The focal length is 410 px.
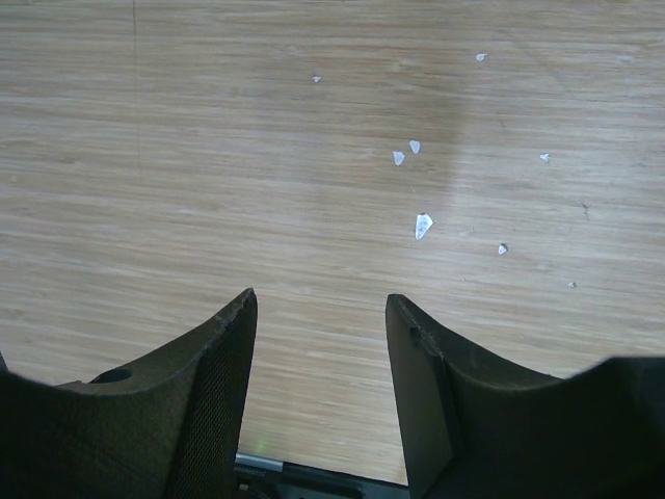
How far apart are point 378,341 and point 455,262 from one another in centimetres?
7.6

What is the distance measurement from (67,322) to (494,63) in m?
0.351

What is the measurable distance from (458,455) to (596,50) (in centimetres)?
19.6

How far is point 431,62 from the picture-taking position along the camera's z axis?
19.9 centimetres

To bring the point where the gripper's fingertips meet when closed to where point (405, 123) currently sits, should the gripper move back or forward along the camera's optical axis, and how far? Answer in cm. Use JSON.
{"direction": "forward", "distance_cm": 6.4}

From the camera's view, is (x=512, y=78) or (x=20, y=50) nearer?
(x=512, y=78)

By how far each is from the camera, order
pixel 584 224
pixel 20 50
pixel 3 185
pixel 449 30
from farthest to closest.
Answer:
pixel 3 185 > pixel 20 50 > pixel 584 224 > pixel 449 30

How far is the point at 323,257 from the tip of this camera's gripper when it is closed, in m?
0.107

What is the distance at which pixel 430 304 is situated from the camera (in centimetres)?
25.4

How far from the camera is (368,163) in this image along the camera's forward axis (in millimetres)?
226

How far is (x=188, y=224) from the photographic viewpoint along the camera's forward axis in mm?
264

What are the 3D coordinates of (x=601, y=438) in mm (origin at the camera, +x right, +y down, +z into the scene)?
(27, 19, 41)

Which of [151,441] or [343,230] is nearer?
[151,441]

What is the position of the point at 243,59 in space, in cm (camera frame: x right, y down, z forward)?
(-4.8, -10.2, 21.6)

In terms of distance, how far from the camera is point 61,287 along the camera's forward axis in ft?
1.014

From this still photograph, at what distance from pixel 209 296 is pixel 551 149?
229 millimetres

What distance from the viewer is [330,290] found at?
26.4cm

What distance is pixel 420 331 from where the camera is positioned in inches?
4.22

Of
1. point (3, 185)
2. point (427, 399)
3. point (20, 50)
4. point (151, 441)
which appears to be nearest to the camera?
point (151, 441)

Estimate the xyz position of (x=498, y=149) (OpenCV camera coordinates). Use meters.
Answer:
(0.085, -0.053, 0.210)

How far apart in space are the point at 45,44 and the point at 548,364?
0.358m

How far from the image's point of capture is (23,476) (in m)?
0.039

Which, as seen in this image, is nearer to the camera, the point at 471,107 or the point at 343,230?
the point at 471,107

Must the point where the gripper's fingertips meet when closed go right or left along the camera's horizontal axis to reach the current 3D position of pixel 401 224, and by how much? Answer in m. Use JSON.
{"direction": "right", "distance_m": 0.043}

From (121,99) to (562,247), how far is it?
267mm

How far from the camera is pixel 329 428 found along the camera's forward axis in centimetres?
31.5

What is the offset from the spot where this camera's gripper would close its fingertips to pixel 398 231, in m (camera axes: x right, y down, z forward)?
(0.041, -0.030, 0.089)
